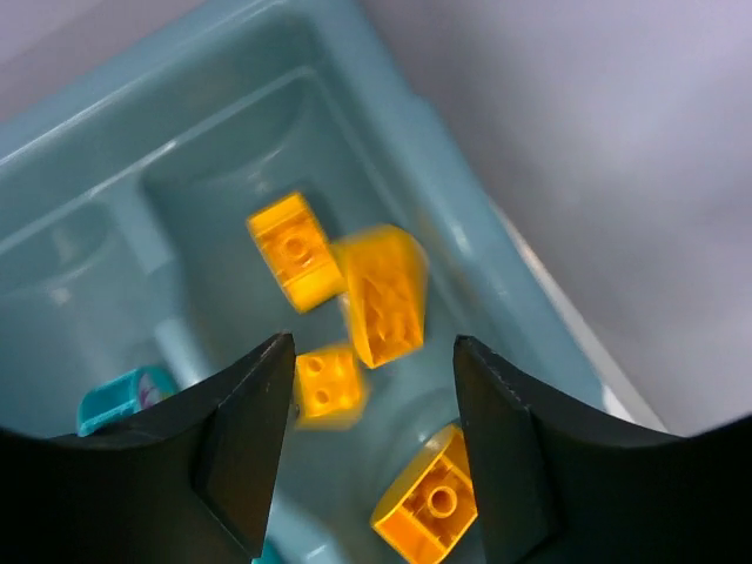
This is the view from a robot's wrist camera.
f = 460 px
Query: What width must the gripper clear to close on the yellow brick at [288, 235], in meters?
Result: Probably around 0.033 m.
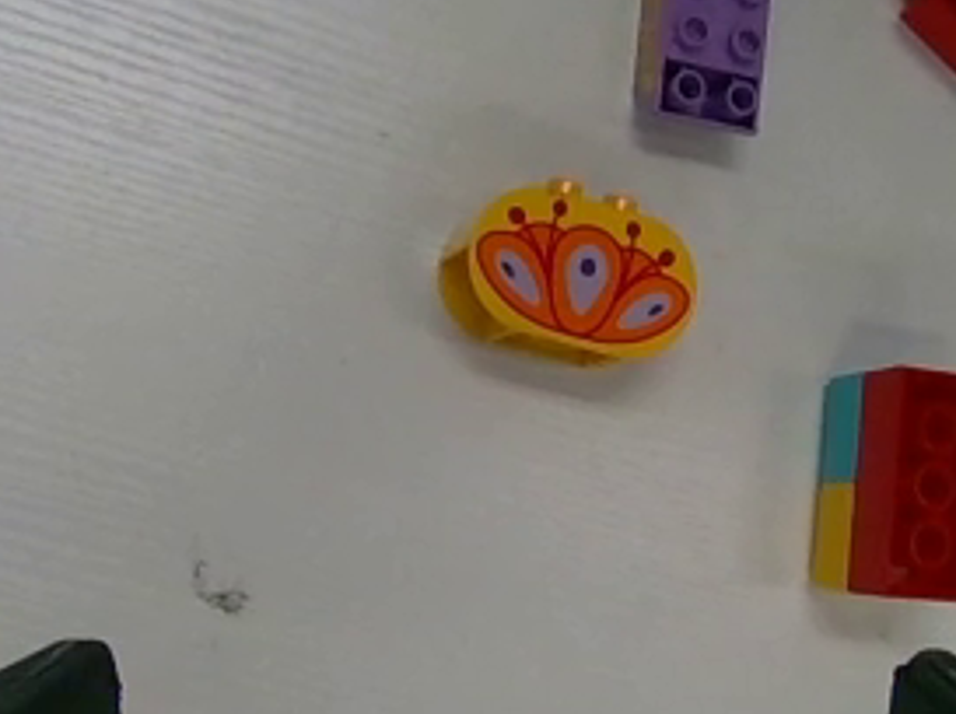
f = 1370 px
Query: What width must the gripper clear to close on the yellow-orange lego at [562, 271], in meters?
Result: Probably around 0.042 m.
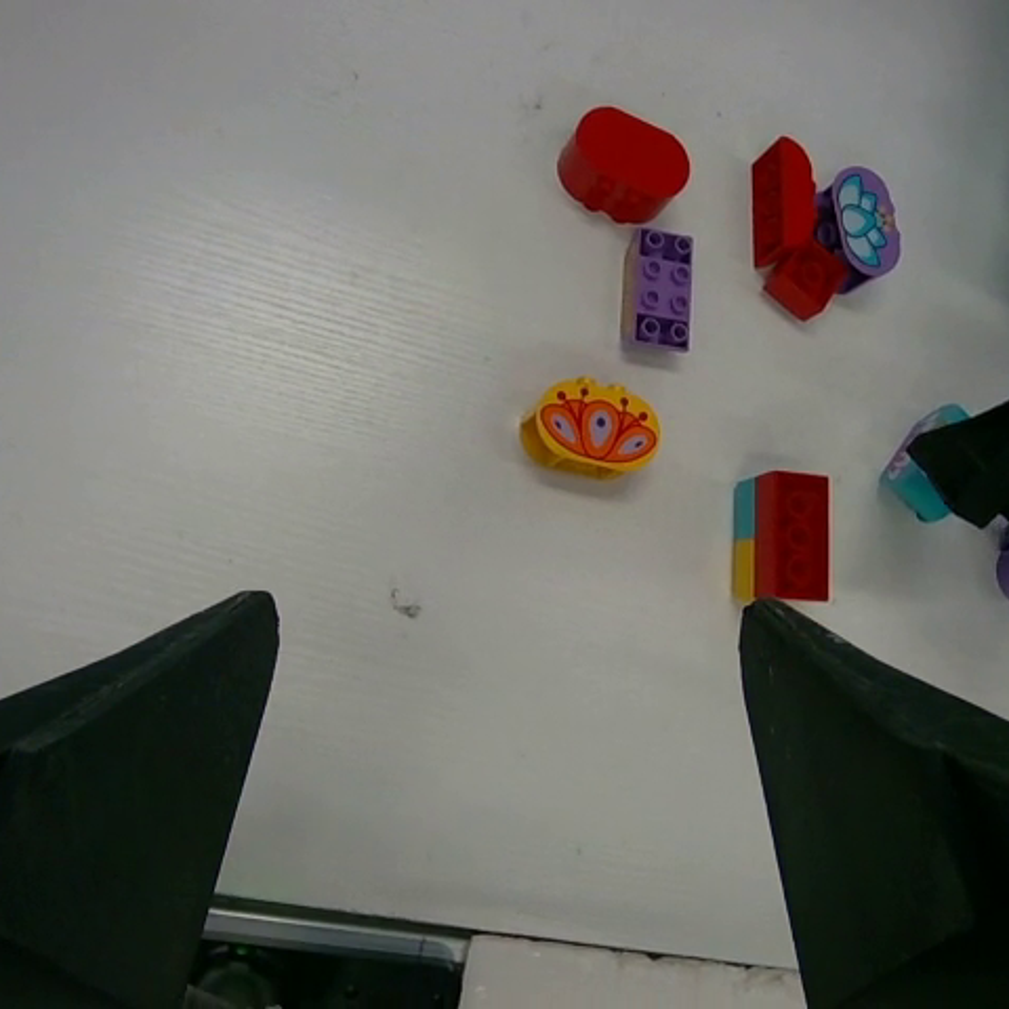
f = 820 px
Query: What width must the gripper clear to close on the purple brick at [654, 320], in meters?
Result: Probably around 0.034 m.
